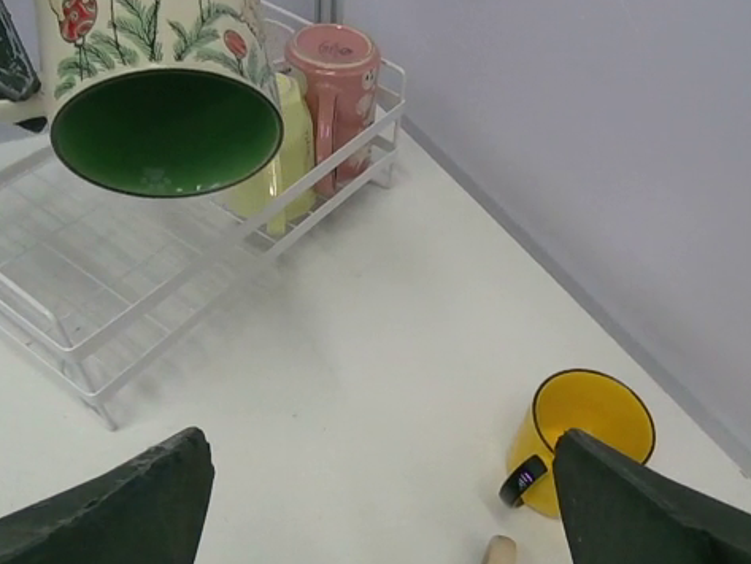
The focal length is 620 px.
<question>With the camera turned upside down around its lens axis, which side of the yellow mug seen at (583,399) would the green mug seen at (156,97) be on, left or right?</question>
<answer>right</answer>
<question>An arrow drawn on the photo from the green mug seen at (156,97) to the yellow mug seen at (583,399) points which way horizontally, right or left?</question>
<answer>right</answer>
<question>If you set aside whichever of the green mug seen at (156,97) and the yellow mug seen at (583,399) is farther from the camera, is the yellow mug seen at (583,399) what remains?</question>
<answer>no</answer>
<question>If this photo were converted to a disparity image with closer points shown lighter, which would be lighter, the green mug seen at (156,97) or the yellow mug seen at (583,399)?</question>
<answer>the green mug</answer>
